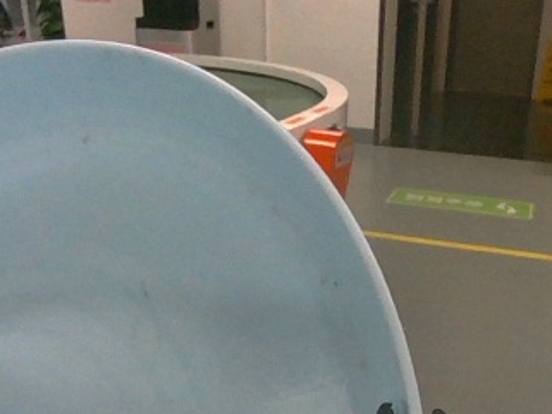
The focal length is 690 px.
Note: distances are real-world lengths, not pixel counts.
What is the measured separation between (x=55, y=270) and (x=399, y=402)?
86 millimetres

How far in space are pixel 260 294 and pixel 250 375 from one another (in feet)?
0.048

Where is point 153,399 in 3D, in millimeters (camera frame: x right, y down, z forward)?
(-23, 36, 129)

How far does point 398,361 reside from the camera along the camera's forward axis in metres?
0.092

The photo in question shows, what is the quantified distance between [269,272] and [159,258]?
0.028m

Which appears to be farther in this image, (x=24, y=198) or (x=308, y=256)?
(x=24, y=198)

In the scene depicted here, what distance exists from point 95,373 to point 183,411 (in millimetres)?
22

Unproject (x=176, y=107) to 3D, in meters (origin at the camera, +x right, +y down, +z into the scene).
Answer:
(-0.018, -0.018, 0.132)

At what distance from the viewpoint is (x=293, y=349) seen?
117 millimetres

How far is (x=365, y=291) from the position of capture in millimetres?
101

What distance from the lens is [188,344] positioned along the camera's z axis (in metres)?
0.131

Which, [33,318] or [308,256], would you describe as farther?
[33,318]

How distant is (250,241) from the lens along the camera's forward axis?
0.406 ft

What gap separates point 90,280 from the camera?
146 mm

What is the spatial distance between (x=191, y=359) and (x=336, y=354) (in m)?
0.034

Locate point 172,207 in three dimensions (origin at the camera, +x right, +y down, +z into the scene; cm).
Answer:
(-2.0, 0.0, 13.8)

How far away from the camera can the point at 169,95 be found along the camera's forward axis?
132mm

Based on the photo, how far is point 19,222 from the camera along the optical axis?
0.155 meters

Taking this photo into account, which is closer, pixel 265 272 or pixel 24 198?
pixel 265 272

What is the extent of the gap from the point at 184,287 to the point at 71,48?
2.05 inches

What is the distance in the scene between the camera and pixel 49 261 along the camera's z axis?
15.1 cm
